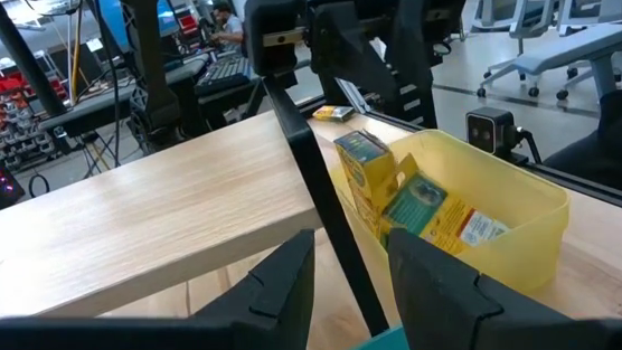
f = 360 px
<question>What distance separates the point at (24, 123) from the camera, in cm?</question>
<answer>About 405.7 centimeters.</answer>
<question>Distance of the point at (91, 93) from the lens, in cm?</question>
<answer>Around 120.0 centimeters.</answer>
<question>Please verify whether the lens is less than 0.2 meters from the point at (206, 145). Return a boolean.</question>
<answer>false</answer>
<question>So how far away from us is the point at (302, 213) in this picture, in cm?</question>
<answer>It's roughly 17.5 centimeters from the lens.</answer>
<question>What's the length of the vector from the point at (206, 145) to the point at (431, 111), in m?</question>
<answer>~0.692 meters</answer>
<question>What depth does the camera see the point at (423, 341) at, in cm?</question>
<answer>Close to 8.0 centimeters.</answer>
